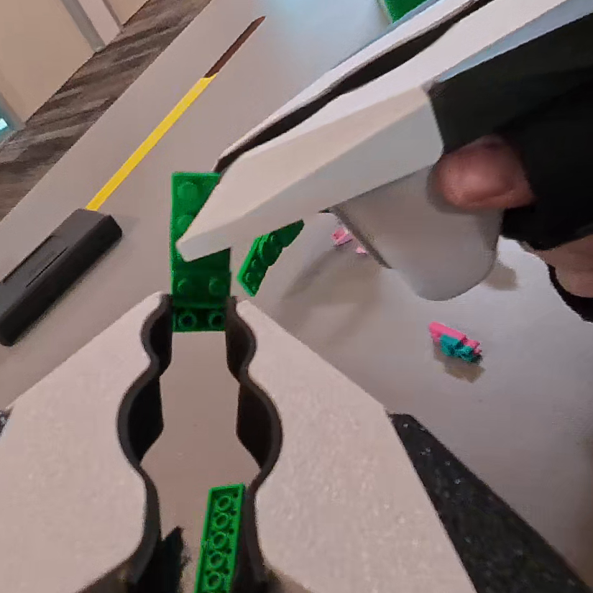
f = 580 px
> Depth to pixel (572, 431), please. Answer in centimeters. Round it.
About 21 cm.
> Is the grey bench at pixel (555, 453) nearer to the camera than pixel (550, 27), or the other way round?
Pixel (550, 27) is nearer the lens.
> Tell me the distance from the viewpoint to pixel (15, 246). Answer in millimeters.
It's roughly 534 mm from the lens.
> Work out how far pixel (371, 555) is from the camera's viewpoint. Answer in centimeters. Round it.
It's roughly 7 cm from the lens.
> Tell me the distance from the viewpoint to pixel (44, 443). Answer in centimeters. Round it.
Its depth is about 8 cm.
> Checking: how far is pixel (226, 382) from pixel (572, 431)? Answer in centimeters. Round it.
It's about 15 cm.
